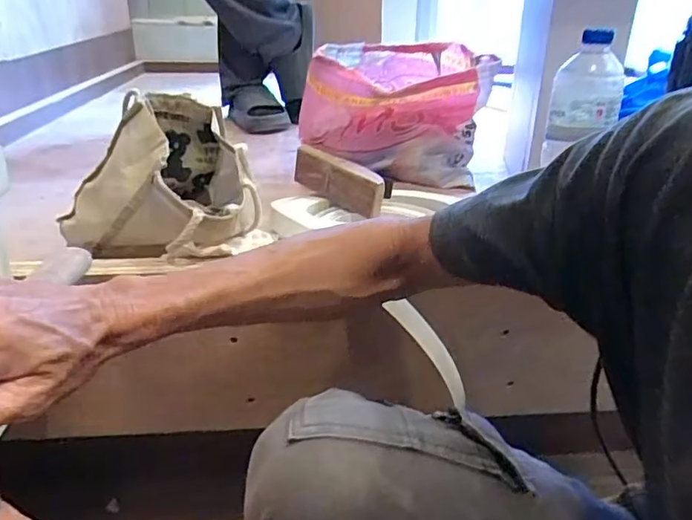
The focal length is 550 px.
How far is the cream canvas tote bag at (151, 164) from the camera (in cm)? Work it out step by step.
Edge pixels: (56, 220), (261, 220)
True size ≈ 23.5 cm
Apparent size = 261 − 56 = 205 px
Depth = focal length × true size / apparent size = 550 × 23.5 / 205 = 63.0 cm
